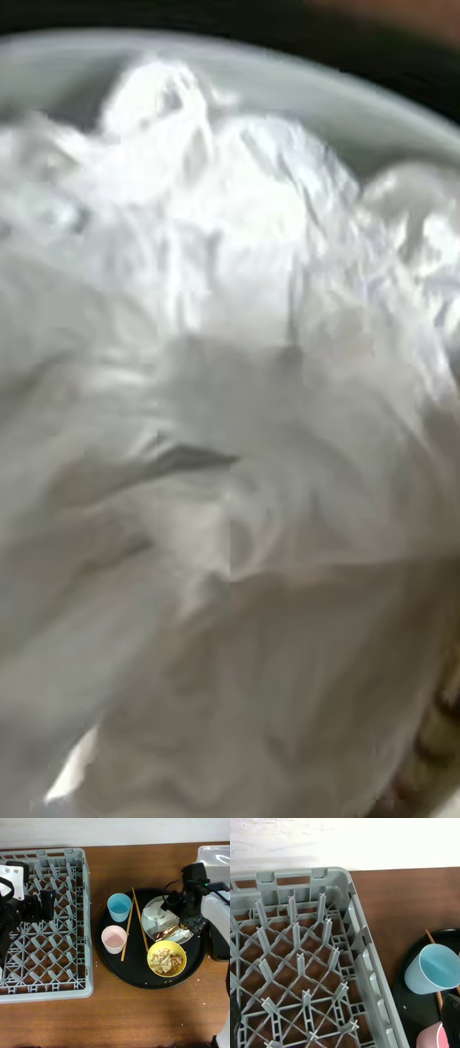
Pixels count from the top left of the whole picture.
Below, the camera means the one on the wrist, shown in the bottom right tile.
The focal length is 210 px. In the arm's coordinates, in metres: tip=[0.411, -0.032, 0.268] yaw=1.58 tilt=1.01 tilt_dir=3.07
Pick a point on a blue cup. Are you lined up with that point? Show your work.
Blue cup: pixel (435, 968)
Where the gripper would land if lowered vertically: (318, 1043)
Gap right in the image ≈ 0.197 m
Gap up in the image ≈ 0.118 m
Image right, in the arm's axes = (cos(yaw), sin(yaw)) = (cos(1.58), sin(1.58)) = (-0.009, 1.000)
Image up, in the arm's axes = (-sin(yaw), cos(yaw)) = (-1.000, -0.009)
Move = gap right × image right + gap up × image up = 0.197 × (-0.009, 1.000) + 0.118 × (-1.000, -0.009) = (-0.120, 0.196) m
New position = tip + move = (0.411, -0.032) + (-0.120, 0.196) = (0.291, 0.164) m
Length of the move = √((-0.120)² + 0.196²) = 0.230 m
Lined up (within 0.02 m)? 0.230 ≥ 0.02, so no
